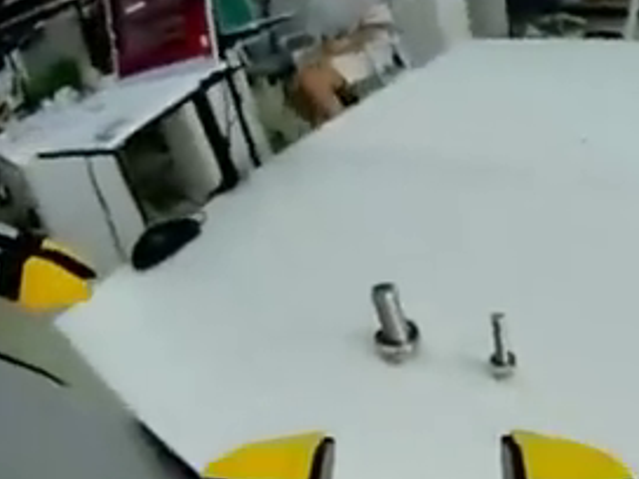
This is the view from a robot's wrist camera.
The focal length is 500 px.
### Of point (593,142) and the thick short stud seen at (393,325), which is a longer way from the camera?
I think point (593,142).

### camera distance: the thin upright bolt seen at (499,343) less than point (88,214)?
yep

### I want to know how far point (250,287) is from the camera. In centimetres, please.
Close to 54.3 cm.

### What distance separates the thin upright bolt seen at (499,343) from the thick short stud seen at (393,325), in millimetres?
I'd say 84 mm.

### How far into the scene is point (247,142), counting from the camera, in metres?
I'd say 2.657 m.

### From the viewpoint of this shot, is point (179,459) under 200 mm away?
nope

